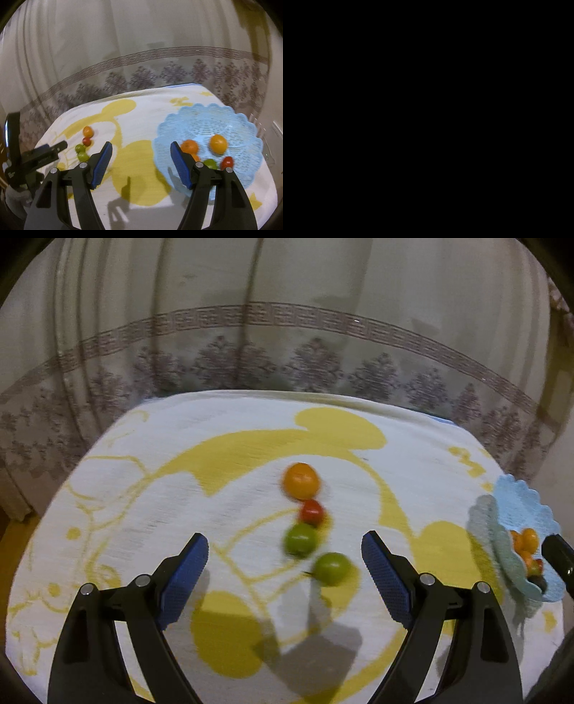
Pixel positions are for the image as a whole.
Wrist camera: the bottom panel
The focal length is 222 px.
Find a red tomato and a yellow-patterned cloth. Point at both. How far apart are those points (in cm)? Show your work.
Red tomato: pixel (311, 512), depth ≈ 20.1 cm
Yellow-patterned cloth: pixel (221, 453), depth ≈ 26.6 cm
Offset in the image plane ≈ 11.9 cm
Depth offset = 26.6 − 20.1 = 6.5 cm
Distance = √(offset in the image plane² + depth offset²) = √(11.9² + 6.5²) = 13.6 cm
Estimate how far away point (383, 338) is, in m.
0.370
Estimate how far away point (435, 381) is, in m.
0.430
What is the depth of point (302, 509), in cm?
20.6
